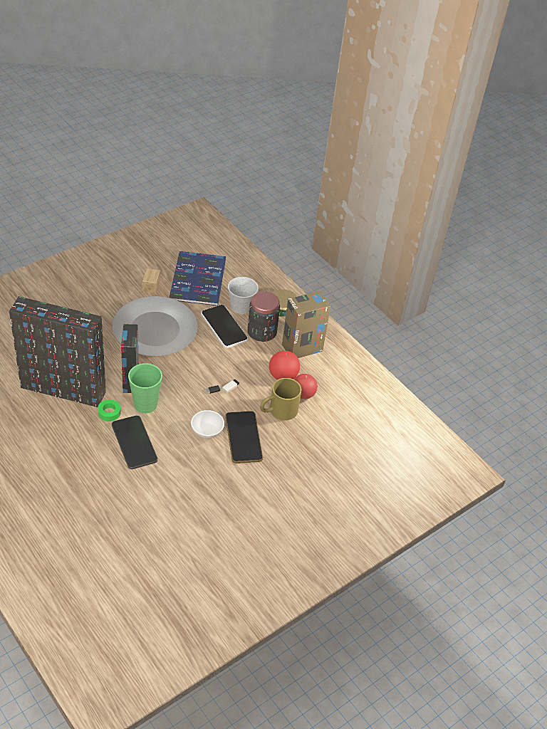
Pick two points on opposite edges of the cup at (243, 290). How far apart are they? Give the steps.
Physical size ≈ 10.5 cm
Edge pixels: (243, 277), (243, 313)
Apparent size = 313 - 277 = 36 px
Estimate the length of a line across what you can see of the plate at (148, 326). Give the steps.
Physical size ≈ 23.1 cm
Edge pixels: (112, 326), (197, 326)
Apparent size = 197 - 112 = 85 px
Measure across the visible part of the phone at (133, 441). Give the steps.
Physical size ≈ 7.4 cm
Edge pixels: (120, 447), (148, 436)
Apparent size = √((148 - 120)² + (447 - 436)²) = 30 px
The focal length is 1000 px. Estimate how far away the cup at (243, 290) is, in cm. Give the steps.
Distance = focal length · physical size / apparent size = 1000 · 10.5 / 36 = 291.7 cm
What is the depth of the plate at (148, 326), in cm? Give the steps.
Distance = focal length · physical size / apparent size = 1000 · 23.1 / 85 = 271.8 cm
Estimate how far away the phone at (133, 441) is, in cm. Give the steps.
Distance = focal length · physical size / apparent size = 1000 · 7.4 / 30 = 246.7 cm
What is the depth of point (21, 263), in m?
3.906
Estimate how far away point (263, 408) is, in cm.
253.4
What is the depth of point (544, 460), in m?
3.450
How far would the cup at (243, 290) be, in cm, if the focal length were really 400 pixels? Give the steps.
Distance = focal length · physical size / apparent size = 400 · 10.5 / 36 = 116.7 cm
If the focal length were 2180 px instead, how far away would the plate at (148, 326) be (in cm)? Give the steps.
Distance = focal length · physical size / apparent size = 2180 · 23.1 / 85 = 592.4 cm
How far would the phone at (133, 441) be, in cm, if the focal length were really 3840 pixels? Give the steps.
Distance = focal length · physical size / apparent size = 3840 · 7.4 / 30 = 947.2 cm
